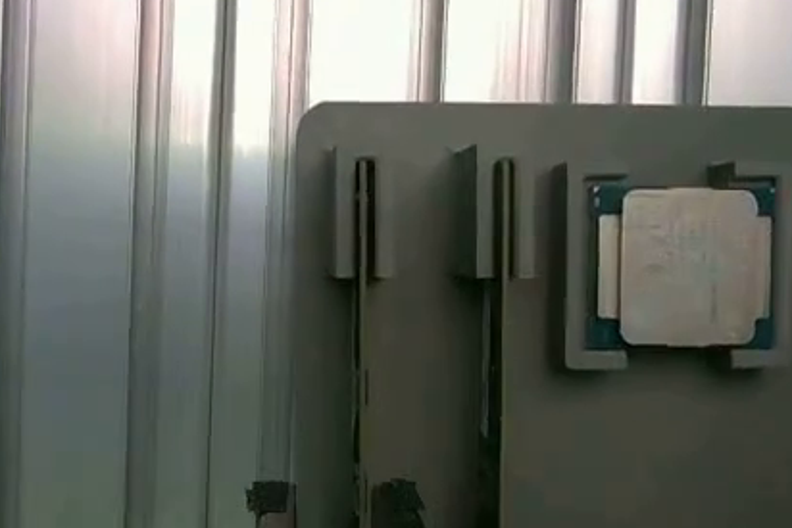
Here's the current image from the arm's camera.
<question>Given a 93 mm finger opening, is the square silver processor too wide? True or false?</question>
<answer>false</answer>
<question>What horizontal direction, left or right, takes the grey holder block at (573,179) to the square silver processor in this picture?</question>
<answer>right</answer>
